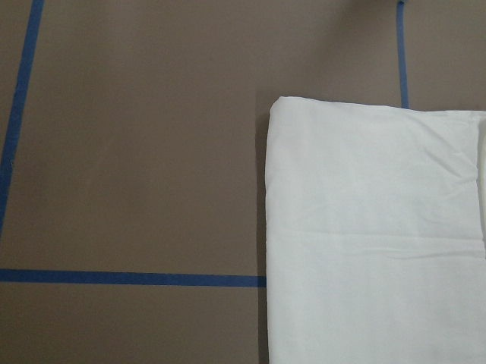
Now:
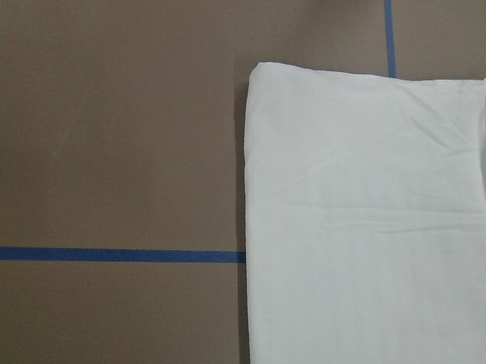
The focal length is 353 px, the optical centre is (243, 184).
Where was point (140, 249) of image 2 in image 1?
[166, 273]
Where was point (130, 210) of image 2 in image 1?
[158, 235]
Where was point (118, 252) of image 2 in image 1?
[147, 276]
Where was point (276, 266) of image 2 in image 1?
[294, 291]
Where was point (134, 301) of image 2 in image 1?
[160, 323]
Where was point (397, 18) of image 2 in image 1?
[410, 51]
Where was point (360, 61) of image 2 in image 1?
[374, 92]
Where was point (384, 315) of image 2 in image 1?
[398, 339]
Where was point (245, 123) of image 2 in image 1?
[266, 153]
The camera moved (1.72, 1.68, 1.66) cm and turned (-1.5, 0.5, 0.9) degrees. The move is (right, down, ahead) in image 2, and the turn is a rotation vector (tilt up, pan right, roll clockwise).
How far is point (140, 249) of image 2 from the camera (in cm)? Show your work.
Match in image 1: (166, 273)
Lens distortion: small
With the camera's turn undone = (166, 273) rotated by (1.5, -0.5, -0.9) degrees = (165, 265)
Parallax in x = 165 - 140 = 25 px
Pixels from centre = 165 - 243 = -78 px
Depth = (focal length * move right - pixels from centre * move ahead) / parallax = (353 * 1.72 - (-78) * 1.66) / 25 = (607.16 - (-129.48)) / 25 = 736.64 / 25 = 29.5 cm
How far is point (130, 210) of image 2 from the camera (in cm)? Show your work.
Match in image 1: (158, 235)
Lens distortion: small
With the camera's turn undone = (158, 235) rotated by (1.5, -0.5, -0.9) degrees = (156, 227)
Parallax in x = 156 - 130 = 26 px
Pixels from centre = 156 - 243 = -87 px
Depth = (focal length * move right - pixels from centre * move ahead) / parallax = (353 * 1.72 - (-87) * 1.66) / 26 = (607.16 - (-144.42)) / 26 = 751.58 / 26 = 28.9 cm
